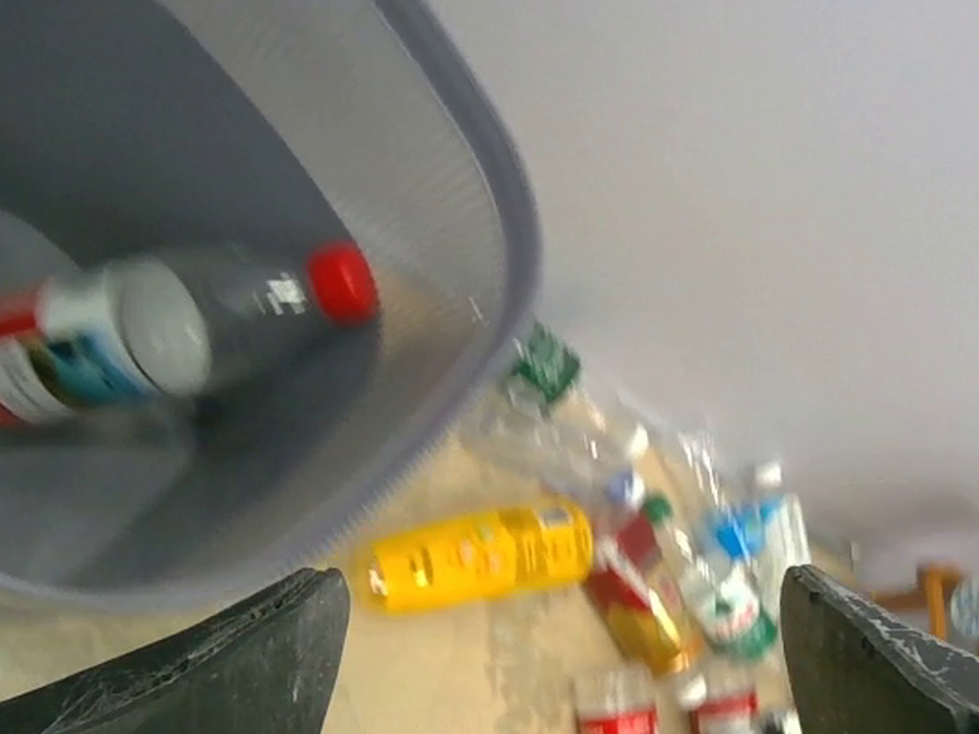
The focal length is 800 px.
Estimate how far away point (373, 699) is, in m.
0.532
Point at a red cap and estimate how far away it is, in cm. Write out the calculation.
Location: (343, 284)
Endpoints: (330, 246), (356, 323)
Apparent size = √((356 − 330)² + (323 − 246)²) = 81 px
Physical size ≈ 3.6 cm
Depth = focal length × physical size ÷ apparent size = 800 × 3.6 ÷ 81 = 35.6 cm
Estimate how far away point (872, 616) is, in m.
0.110
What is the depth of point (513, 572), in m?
0.565
